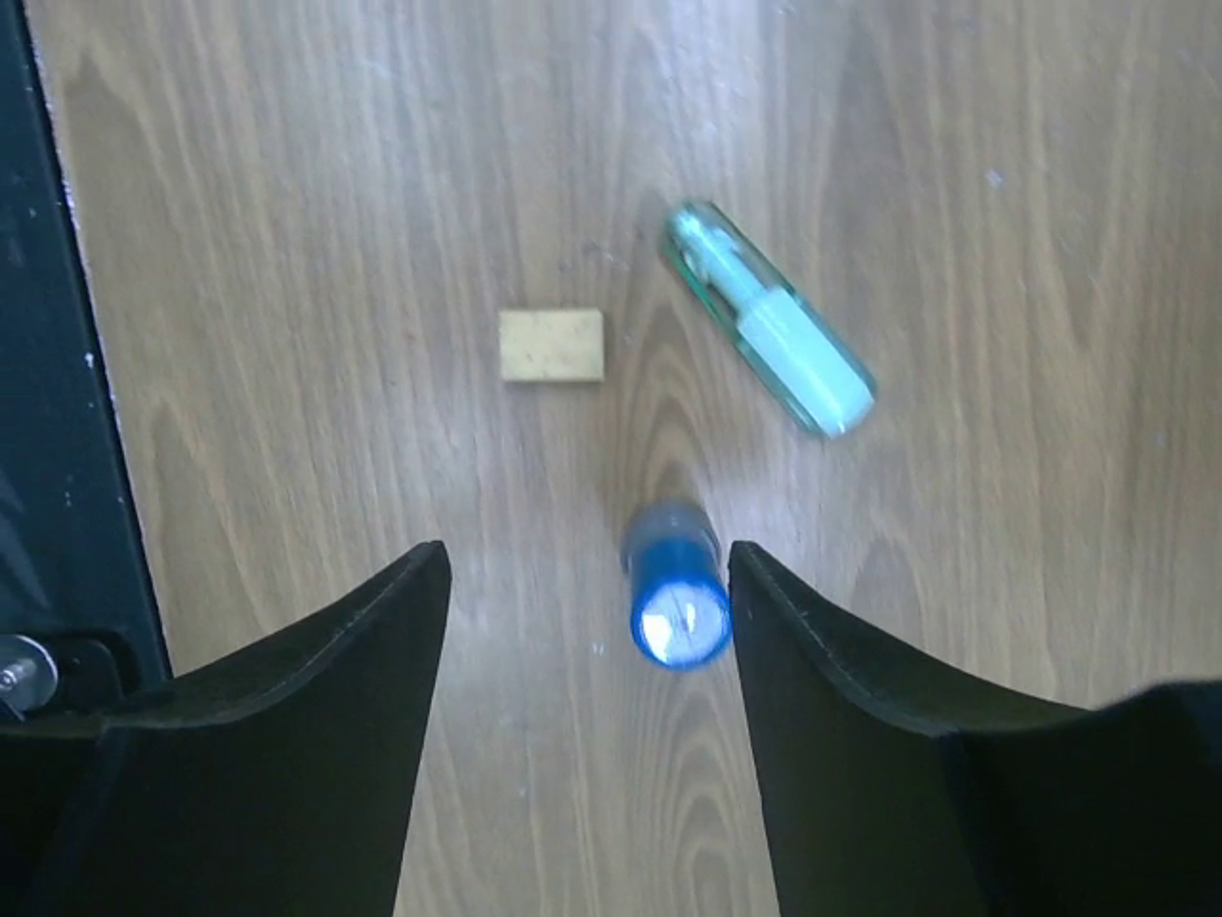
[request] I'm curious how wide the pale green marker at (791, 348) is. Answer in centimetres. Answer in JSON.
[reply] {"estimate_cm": 2.4}
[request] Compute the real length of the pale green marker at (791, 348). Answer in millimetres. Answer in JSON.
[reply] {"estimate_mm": 87}
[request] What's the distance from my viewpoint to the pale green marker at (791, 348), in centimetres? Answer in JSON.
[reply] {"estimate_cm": 23.0}
